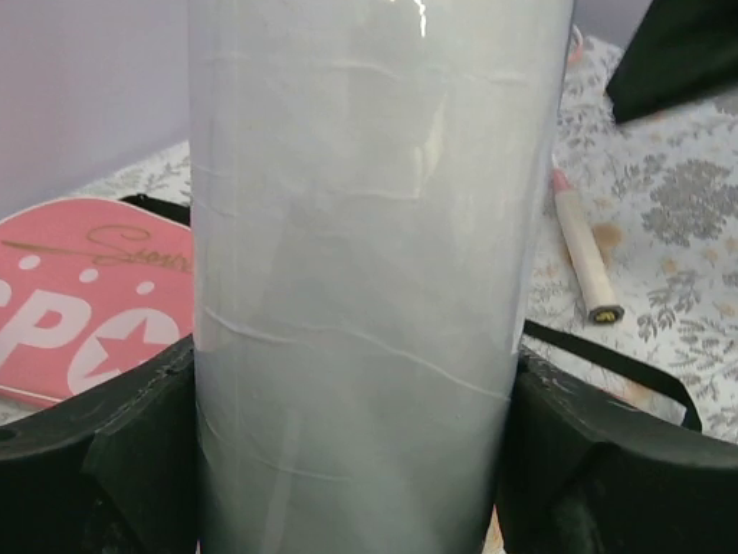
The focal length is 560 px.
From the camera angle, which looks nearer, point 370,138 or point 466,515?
point 370,138

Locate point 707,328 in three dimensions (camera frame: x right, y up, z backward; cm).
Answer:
(30.1, -4.6, -50.3)

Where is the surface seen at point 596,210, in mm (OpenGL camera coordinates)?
(245, 72, -607)

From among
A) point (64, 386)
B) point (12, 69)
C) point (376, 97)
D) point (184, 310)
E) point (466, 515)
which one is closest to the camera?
point (376, 97)

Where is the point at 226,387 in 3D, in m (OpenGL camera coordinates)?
(-0.024, -0.018, -0.093)

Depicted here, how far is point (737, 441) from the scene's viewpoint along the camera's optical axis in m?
0.437

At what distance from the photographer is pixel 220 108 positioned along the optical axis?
7.9 centimetres

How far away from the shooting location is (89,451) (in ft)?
0.228

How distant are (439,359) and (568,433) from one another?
0.070 ft

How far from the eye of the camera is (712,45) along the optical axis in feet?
0.994

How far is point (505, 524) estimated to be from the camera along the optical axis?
4.57 inches

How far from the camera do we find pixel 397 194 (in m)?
0.077

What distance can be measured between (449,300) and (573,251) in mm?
506

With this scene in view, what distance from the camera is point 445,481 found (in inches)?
3.72

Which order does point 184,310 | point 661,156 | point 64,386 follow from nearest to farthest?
point 64,386
point 184,310
point 661,156

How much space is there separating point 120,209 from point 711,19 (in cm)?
56.8

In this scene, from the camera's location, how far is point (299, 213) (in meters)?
0.077

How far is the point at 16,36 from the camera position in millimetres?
559

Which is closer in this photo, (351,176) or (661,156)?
(351,176)

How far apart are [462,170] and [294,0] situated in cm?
3.1

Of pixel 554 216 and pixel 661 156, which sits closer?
pixel 554 216

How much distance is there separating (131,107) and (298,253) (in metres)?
0.697

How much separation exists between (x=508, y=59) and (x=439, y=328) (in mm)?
40
